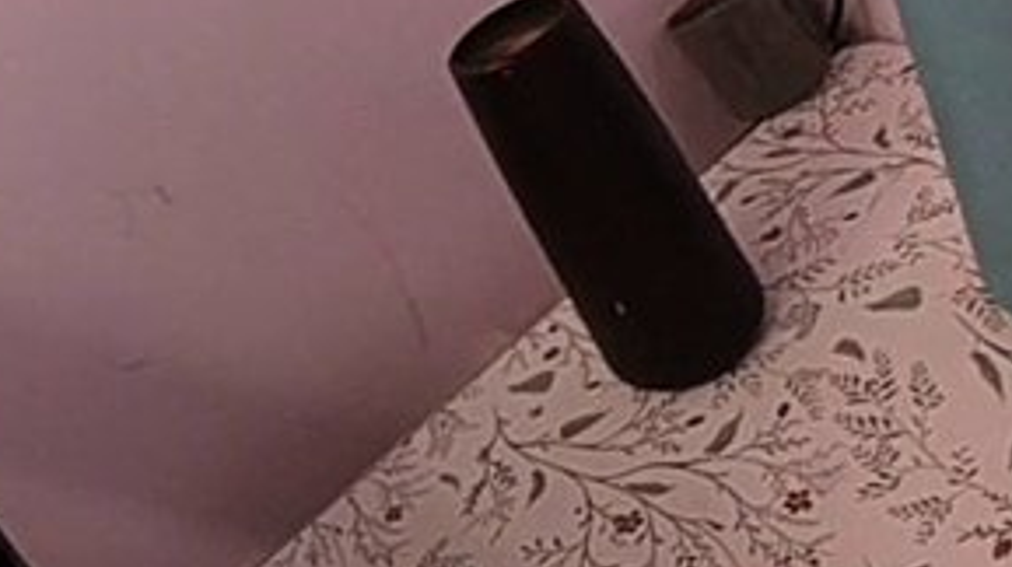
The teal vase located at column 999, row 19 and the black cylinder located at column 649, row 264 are 22.4 cm apart.
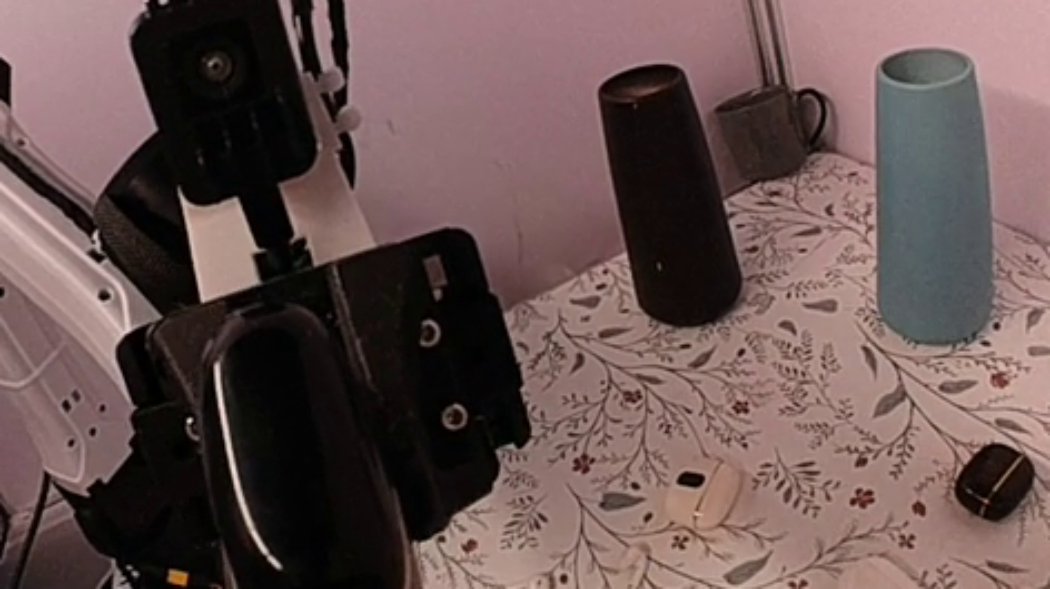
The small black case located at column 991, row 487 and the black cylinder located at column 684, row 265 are 30.9 cm apart.
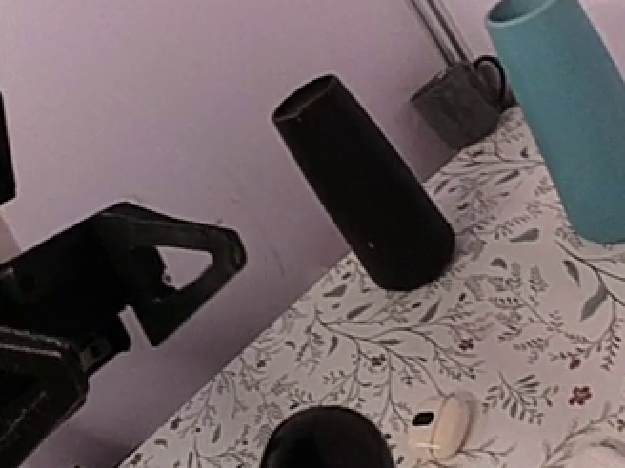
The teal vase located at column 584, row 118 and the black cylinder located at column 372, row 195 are 21.0 cm apart.
